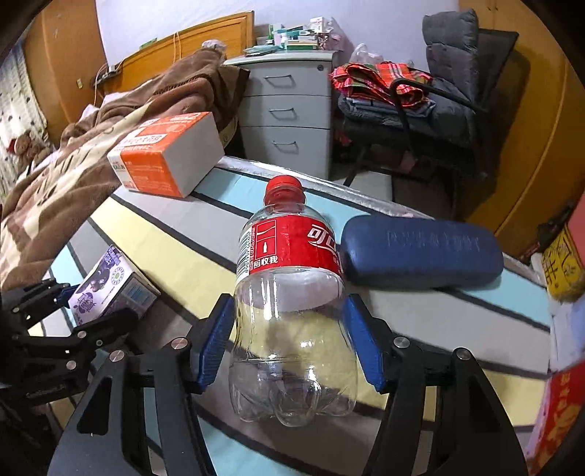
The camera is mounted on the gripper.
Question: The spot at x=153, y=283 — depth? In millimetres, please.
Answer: 173 mm

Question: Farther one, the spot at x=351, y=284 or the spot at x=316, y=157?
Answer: the spot at x=316, y=157

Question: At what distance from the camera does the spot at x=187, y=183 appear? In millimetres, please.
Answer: 227 mm

